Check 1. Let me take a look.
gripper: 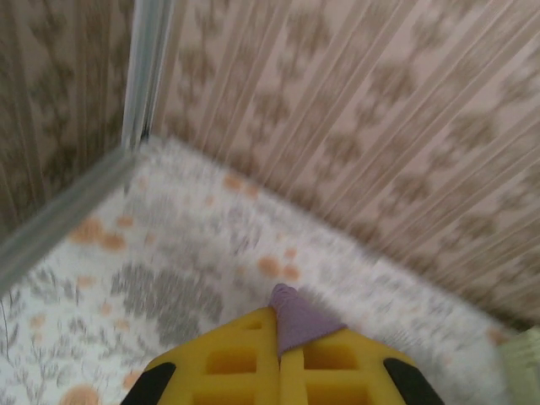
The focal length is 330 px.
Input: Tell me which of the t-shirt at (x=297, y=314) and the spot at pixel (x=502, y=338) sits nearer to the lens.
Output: t-shirt at (x=297, y=314)
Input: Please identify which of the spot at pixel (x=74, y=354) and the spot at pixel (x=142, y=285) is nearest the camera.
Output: spot at pixel (x=74, y=354)
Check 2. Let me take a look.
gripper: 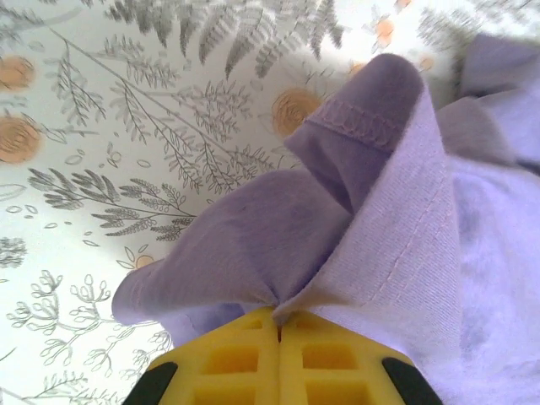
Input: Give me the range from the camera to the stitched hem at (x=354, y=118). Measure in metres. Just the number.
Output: 0.085
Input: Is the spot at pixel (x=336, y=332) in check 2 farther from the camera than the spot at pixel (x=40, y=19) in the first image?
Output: no
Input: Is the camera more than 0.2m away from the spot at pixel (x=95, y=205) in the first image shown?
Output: yes
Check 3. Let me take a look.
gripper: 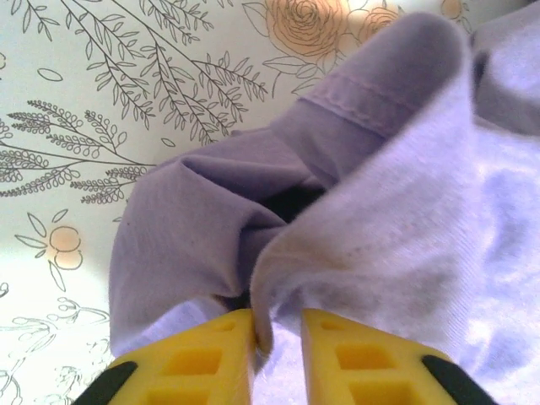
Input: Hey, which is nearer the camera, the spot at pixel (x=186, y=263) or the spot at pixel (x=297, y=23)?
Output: spot at pixel (x=186, y=263)
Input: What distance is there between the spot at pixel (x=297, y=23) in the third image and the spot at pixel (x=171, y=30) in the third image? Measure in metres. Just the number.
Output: 0.054
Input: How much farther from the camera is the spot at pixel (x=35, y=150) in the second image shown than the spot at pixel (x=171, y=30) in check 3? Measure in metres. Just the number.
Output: 0.060
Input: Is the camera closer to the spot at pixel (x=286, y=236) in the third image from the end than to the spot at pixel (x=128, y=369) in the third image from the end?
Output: no
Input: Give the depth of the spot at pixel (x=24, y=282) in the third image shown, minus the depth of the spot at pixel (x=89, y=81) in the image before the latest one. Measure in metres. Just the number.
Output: -0.075
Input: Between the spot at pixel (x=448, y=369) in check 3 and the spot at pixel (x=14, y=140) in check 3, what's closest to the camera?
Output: spot at pixel (x=448, y=369) in check 3
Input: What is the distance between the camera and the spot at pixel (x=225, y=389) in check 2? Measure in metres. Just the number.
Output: 0.059
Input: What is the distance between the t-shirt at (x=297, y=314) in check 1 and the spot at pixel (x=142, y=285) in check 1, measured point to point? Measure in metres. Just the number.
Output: 0.416
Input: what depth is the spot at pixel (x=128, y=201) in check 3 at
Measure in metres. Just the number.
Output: 0.131
